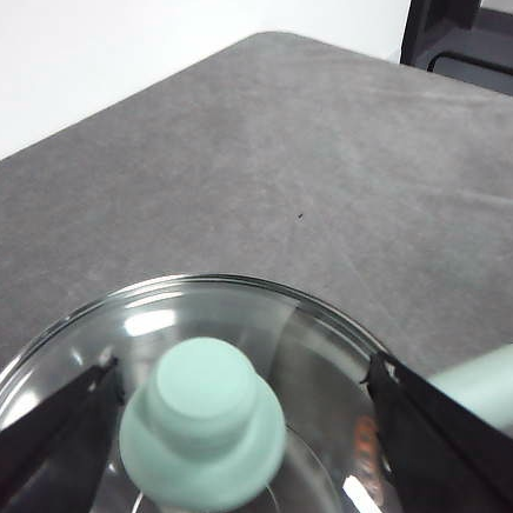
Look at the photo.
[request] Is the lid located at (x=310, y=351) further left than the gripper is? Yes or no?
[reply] No
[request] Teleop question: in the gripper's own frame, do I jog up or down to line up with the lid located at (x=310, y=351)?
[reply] Down
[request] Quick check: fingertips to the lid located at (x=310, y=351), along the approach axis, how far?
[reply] 78 millimetres
